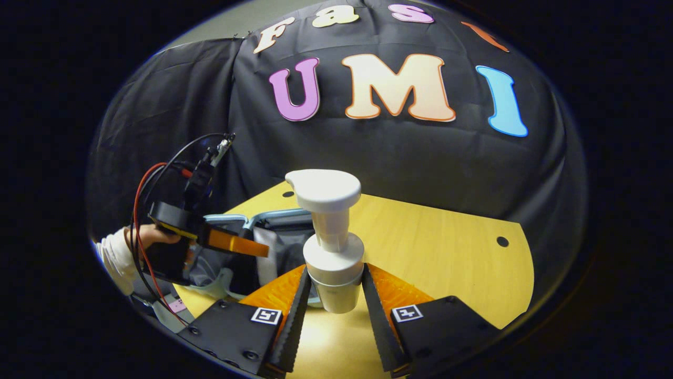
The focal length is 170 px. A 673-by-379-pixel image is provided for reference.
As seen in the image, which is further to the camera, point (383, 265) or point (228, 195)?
point (228, 195)

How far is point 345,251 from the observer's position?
0.106 m

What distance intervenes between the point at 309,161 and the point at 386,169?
1.099 feet

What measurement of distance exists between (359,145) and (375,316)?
582 mm

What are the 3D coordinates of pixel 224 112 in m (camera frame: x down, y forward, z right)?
(-0.598, 0.762, -0.711)

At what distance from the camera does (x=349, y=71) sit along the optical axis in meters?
0.449

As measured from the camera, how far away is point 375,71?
414 millimetres

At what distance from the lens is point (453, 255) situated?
1.114ft

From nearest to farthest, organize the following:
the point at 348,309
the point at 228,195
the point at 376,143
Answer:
the point at 348,309
the point at 376,143
the point at 228,195

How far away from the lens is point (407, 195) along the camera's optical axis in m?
0.579

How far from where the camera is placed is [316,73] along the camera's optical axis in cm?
49.3

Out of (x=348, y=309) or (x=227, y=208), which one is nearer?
(x=348, y=309)

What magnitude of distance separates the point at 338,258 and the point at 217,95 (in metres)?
1.193

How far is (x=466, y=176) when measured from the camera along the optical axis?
1.410 ft

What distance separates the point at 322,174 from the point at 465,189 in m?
0.573

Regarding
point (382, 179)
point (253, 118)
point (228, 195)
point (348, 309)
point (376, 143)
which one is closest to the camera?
point (348, 309)

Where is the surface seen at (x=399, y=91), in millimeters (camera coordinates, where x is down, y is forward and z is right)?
(-379, 415, 205)

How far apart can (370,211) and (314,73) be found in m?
0.640

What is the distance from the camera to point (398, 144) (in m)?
0.505

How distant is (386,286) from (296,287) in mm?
63

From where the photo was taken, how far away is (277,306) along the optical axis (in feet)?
0.242

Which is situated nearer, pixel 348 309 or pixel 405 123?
pixel 348 309

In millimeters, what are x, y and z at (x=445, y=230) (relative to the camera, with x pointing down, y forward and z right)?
(124, 432, 341)
